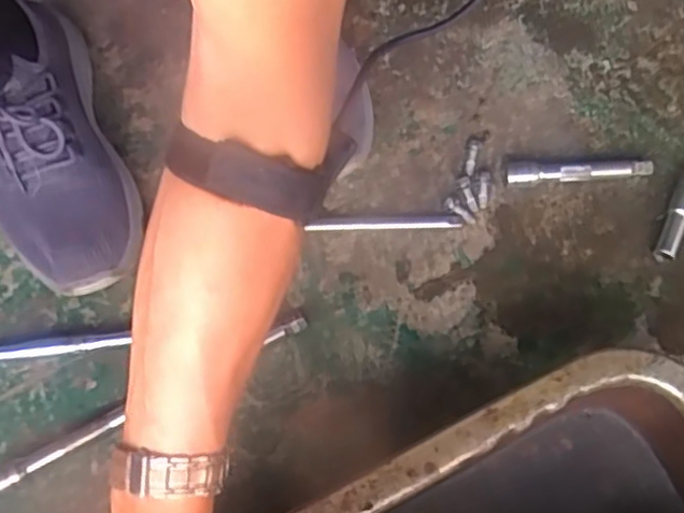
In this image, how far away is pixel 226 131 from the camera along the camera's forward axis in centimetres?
28.5

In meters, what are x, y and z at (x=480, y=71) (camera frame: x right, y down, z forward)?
(0.125, -0.166, 0.596)

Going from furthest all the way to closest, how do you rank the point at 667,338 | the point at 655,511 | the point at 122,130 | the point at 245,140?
the point at 122,130
the point at 667,338
the point at 655,511
the point at 245,140

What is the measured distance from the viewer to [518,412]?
1.319 ft

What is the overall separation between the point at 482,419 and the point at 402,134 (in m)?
0.277

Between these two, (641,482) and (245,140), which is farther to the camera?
(641,482)

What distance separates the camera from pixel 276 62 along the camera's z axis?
0.265 metres

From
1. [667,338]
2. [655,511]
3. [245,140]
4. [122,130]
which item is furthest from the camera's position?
[122,130]

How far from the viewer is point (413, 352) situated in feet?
1.721

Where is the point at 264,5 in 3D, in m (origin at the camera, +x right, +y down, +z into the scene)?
(-0.027, -0.090, 0.247)

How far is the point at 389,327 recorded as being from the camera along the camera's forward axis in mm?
532

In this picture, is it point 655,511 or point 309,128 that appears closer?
point 309,128

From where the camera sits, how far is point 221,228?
0.292 m

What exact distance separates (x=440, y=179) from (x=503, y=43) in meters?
0.147

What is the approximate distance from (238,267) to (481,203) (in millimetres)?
304

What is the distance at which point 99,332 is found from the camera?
0.550 m

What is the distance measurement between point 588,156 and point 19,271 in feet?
1.572

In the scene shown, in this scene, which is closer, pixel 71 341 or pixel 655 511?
pixel 655 511

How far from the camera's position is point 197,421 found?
0.315m

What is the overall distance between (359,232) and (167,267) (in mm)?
274

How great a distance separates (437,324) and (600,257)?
0.147m

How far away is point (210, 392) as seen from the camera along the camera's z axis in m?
0.314

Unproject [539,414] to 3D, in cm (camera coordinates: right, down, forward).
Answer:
(12.2, 9.8, 40.3)
